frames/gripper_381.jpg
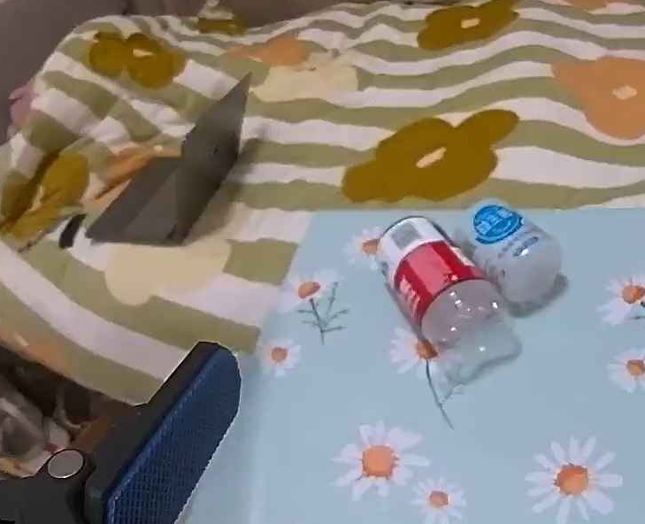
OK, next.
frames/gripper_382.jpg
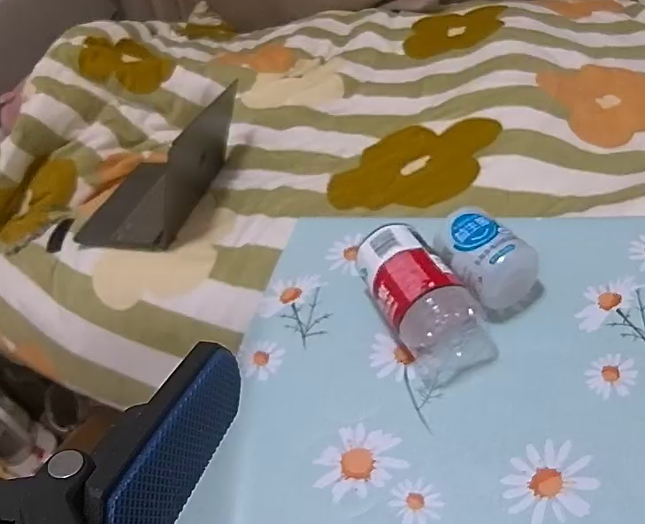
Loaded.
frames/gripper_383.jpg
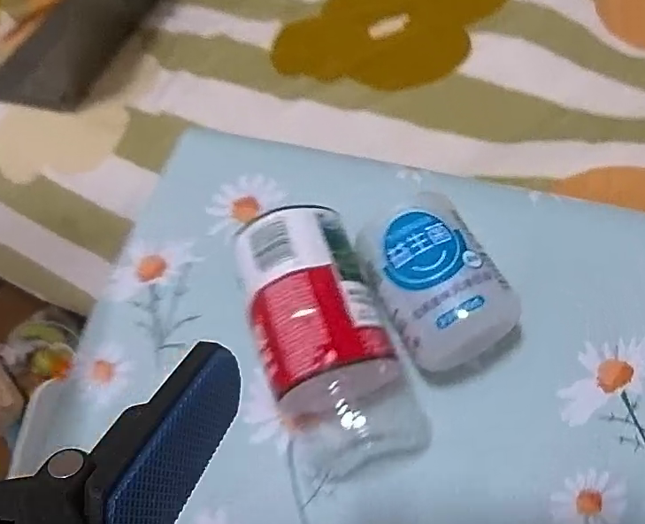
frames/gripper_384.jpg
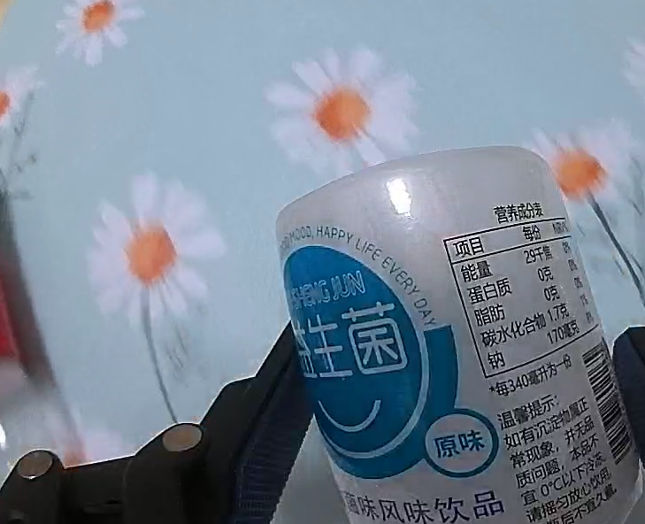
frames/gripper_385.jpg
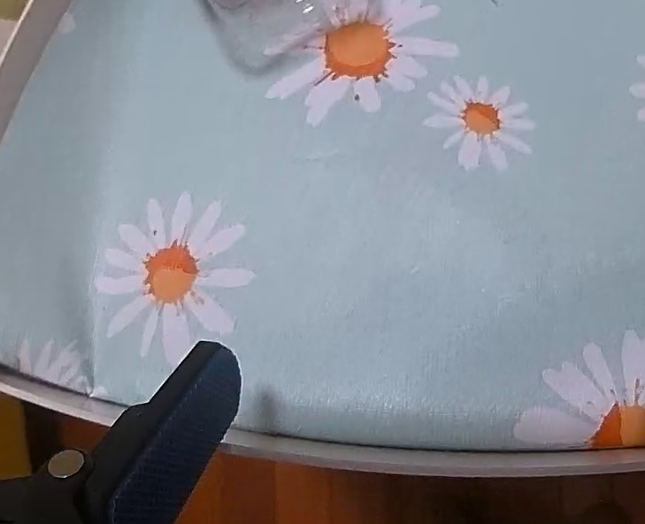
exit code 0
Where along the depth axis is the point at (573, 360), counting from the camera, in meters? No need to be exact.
0.15 meters
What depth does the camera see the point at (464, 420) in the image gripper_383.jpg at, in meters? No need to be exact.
0.28 meters
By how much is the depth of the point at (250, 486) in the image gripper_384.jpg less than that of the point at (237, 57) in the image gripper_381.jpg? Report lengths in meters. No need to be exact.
1.23 meters
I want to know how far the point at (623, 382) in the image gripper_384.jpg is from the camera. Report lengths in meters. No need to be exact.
0.09 meters
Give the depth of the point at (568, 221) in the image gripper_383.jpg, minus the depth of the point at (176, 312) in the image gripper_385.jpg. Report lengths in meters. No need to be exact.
0.14 meters
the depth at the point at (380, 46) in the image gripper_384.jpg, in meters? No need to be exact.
0.22 meters
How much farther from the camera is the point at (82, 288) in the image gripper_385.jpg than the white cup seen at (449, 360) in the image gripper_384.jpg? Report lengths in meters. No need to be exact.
0.09 meters
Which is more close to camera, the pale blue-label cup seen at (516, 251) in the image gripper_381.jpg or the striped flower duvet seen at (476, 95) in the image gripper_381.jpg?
the pale blue-label cup
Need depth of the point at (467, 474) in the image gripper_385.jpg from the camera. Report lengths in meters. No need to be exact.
0.12 meters
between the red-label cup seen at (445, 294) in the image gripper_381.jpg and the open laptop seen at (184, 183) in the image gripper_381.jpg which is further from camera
the open laptop
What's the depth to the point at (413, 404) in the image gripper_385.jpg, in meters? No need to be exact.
0.15 meters
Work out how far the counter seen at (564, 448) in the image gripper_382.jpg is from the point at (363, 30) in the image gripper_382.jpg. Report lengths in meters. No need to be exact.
1.28 meters
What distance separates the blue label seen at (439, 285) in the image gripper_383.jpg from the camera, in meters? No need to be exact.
0.25 meters
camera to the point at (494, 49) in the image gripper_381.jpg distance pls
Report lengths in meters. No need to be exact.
1.06 meters
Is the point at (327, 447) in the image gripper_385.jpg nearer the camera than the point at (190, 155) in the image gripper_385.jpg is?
yes
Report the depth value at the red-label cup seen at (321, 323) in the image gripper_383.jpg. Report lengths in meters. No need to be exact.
0.25 meters
